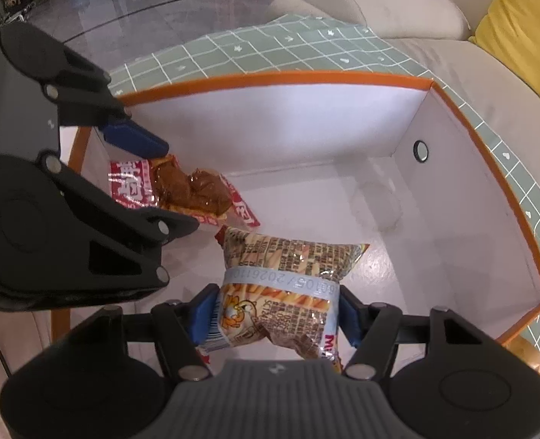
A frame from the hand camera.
Q1. which one closer to camera, point (382, 117) or the stick bag located at (282, 290)?
A1. the stick bag located at (282, 290)

Q2. which one closer to camera, point (219, 295) or point (117, 411)?
A2. point (117, 411)

Q3. which one closer to camera, point (124, 229) or point (293, 48)?
A3. point (124, 229)

Q4. which one closer to camera, point (322, 19) or point (412, 282)?
A4. point (412, 282)

